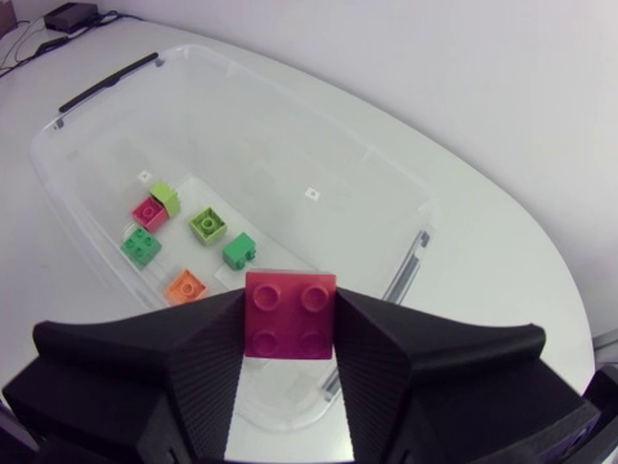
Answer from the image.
1. What's the difference between how far the point at (435,250) is and how far the point at (350,139) is from the camera?
1: 3 centimeters
2: 19 centimeters
3: 10 centimeters
4: 6 centimeters
2
2. Compare the depth of the point at (305,431) and the point at (412,143). Which is farther?
1: the point at (412,143)
2: the point at (305,431)
1
3. Do you think the container @ (278,193) or the pink brick @ (291,309) is closer to the camera?
1: the pink brick
2: the container
1
4. distance from camera to the point at (178,121)?
1: 29 centimeters
2: 17 centimeters
1
5. The container @ (278,193) and the pink brick @ (291,309): distance?
1: 10 centimeters
2: 21 centimeters
2
